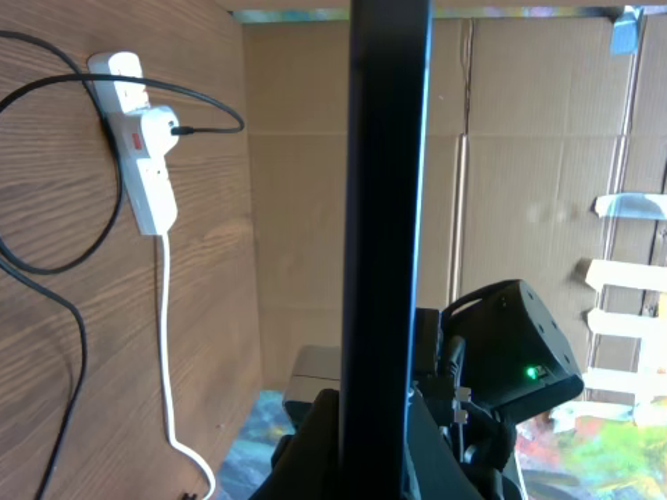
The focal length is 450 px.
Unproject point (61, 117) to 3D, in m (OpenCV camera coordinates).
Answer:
(-0.252, -0.123, 0.426)

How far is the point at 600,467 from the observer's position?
103.3cm

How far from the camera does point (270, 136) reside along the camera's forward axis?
3.111 ft

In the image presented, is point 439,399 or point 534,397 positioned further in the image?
point 534,397

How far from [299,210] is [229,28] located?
14.65 inches

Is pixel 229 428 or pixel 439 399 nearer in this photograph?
pixel 439 399

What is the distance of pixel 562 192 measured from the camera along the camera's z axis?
888mm

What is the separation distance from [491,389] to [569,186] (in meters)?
0.781

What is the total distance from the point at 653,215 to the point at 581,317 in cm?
25.0

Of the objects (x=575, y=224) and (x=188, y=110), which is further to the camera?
(x=575, y=224)

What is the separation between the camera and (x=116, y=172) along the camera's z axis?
1.670ft

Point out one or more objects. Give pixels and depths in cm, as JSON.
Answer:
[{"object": "socket", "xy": [142, 146], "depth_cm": 47.8}]

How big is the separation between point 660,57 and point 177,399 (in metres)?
1.020

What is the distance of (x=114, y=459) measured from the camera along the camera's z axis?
515 mm

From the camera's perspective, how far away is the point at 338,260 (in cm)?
99.4

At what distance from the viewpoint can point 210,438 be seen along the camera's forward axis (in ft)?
2.577

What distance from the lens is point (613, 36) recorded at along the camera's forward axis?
0.808m

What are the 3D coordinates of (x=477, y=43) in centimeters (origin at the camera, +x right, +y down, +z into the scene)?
(27.4, -39.2, 84.5)
